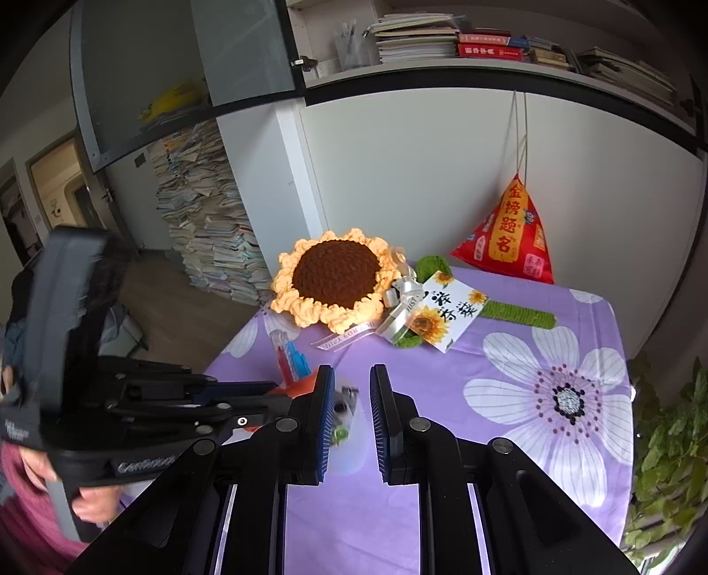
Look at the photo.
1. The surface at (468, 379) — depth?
11.4 in
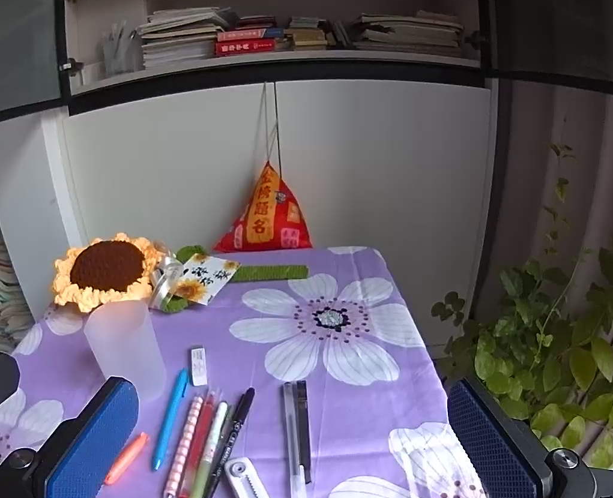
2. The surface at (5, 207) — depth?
28.8 in
